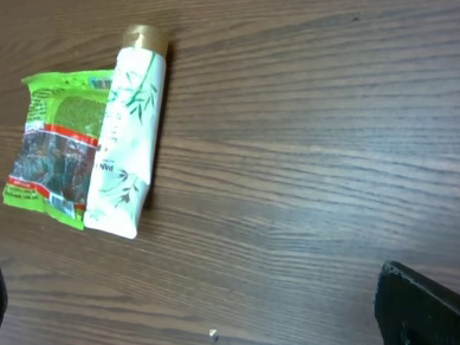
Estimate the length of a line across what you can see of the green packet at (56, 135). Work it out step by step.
Real size ≈ 16.2 cm
Opposite edges: (42, 212), (68, 74)
Size in pixels = √((68 - 42)² + (212 - 74)²) = 140 px
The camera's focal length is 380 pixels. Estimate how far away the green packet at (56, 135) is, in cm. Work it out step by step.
Distance from the camera = focal length · real size / size in pixels = 380 · 16.2 / 140 = 44.0 cm
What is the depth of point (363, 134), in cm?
31.3
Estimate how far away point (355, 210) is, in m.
0.30
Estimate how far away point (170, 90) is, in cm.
40.6
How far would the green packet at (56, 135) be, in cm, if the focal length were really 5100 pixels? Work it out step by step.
Distance from the camera = focal length · real size / size in pixels = 5100 · 16.2 / 140 = 590.1 cm
